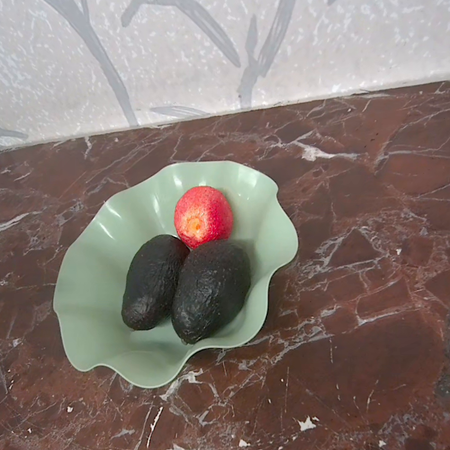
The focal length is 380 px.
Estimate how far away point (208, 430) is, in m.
0.305
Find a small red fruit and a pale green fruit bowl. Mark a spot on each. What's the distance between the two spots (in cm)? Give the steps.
Small red fruit: pixel (202, 211), depth ≈ 34.8 cm
Pale green fruit bowl: pixel (146, 356), depth ≈ 32.3 cm
Difference in the image plane ≈ 12.8 cm
Depth difference = 34.8 - 32.3 = 2.5 cm
Total distance = sqrt(difference in the image plane^2 + depth difference^2) = sqrt(12.8^2 + 2.5^2) = 13.0 cm
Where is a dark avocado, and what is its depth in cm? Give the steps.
Pixel: (157, 260)
Opposite edges: (136, 329), (167, 234)
Apparent size = sqrt((167 - 136)^2 + (329 - 234)^2) = 100 px
Physical size ≈ 8.8 cm
Depth = focal length * physical size / apparent size = 380 * 8.8 / 100 = 33.4 cm
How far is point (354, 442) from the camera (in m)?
0.268
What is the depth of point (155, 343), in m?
0.358
